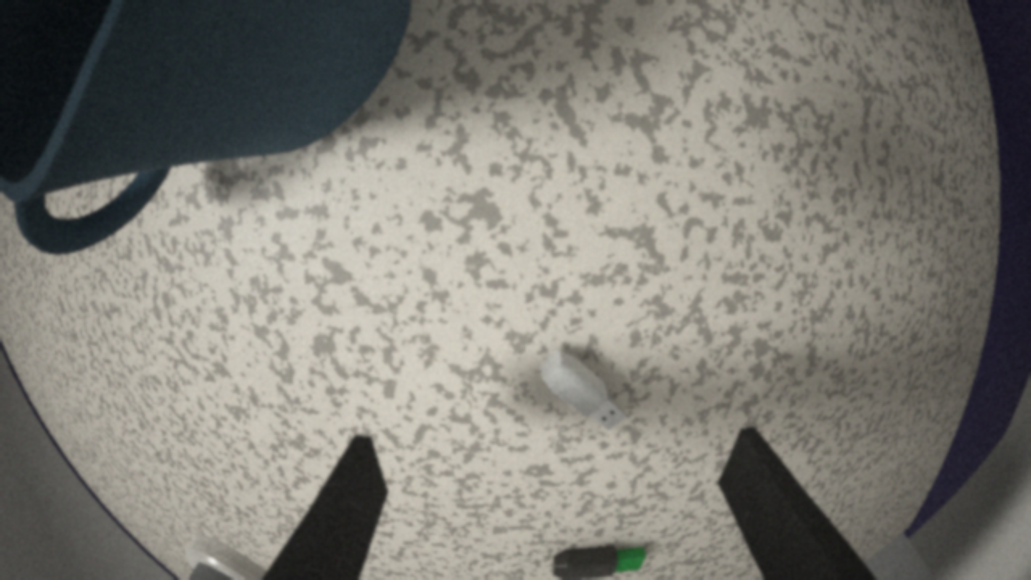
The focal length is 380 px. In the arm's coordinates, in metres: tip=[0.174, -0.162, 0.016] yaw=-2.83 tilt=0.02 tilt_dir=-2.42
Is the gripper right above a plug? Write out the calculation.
Plug: at (580, 389)
Going straight down, the gripper lands at: (549, 380)
Offset right in the picture ≈ 0.009 m
Offset up in the picture ≈ 0.005 m (measured in the arm's xy plane; from this camera angle, the point appears below the landing spot)
Picture right, in the arm's axes = (cos(yaw), sin(yaw)) = (cos(-2.83), sin(-2.83)) = (-0.952, -0.307)
Picture up, in the arm's axes = (-sin(yaw), cos(yaw)) = (0.307, -0.952)
Move = offset right × picture right + offset up × picture up = 0.009 × (-0.952, -0.307) + 0.005 × (0.307, -0.952) = (-0.007, -0.008) m
Goal = tip + move = (0.174, -0.162) + (-0.007, -0.008) = (0.167, -0.170) m
Distance to move = √((-0.007)² + (-0.008)²) = 0.011 m
Lined up (within 0.02 m)? 0.011 < 0.02, so yes
